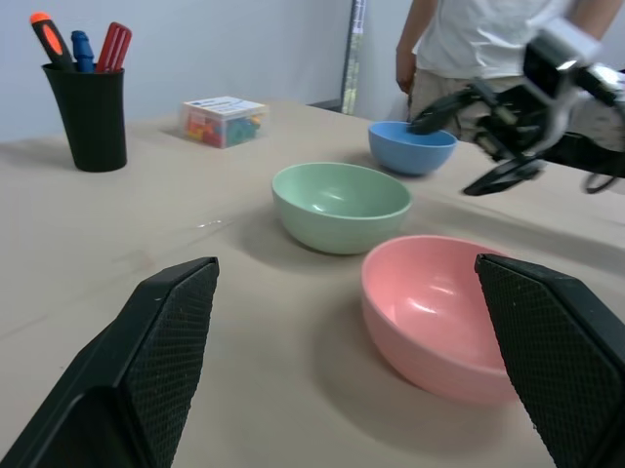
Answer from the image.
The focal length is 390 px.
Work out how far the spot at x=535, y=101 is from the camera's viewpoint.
It's 33.1cm away.
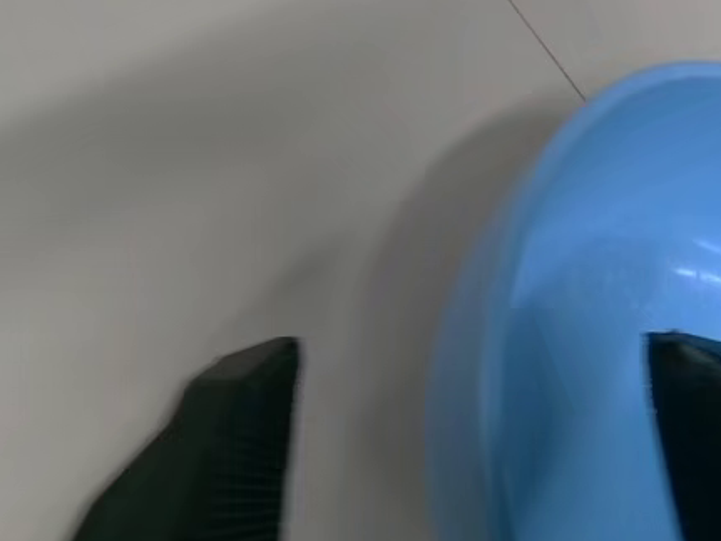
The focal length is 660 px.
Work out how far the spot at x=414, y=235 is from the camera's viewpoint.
It's 14.9cm away.
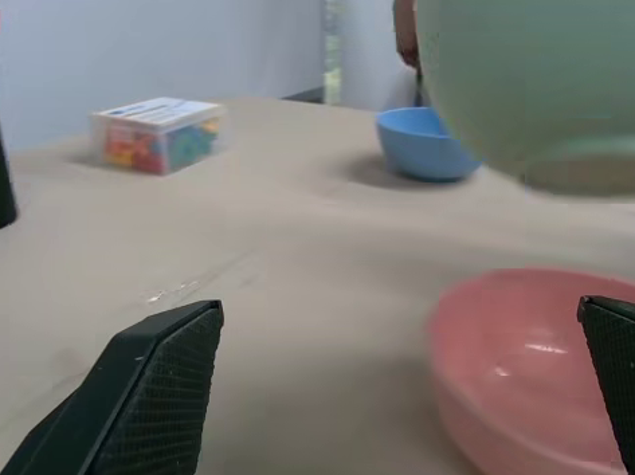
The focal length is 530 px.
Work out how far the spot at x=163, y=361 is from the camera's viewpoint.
It's 7.5cm away.
